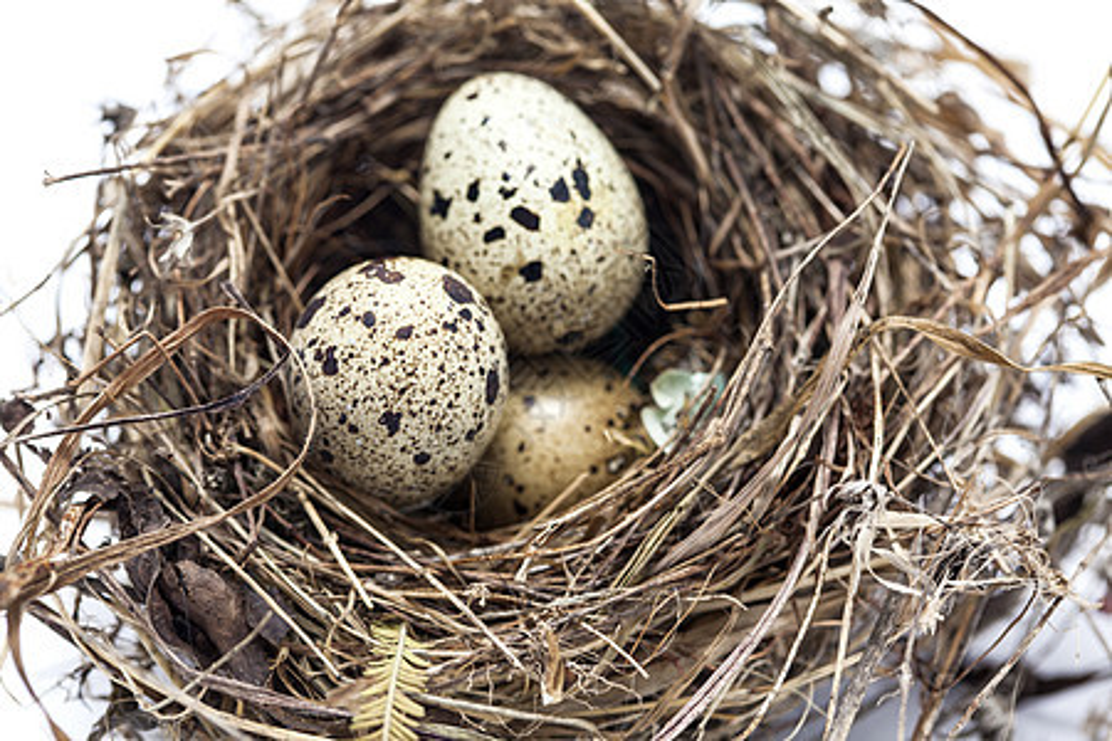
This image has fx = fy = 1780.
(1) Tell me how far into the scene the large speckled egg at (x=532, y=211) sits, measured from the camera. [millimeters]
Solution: Around 191 mm.
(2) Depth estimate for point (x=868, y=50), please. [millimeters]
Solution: Point (x=868, y=50) sits about 207 mm away.
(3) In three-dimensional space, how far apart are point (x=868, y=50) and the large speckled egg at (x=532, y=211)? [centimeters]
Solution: They're about 4.7 cm apart.
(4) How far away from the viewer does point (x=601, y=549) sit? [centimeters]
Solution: 17.6 cm from the camera.
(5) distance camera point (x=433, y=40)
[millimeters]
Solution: The depth is 211 mm.
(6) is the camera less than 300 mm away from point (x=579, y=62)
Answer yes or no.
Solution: Yes
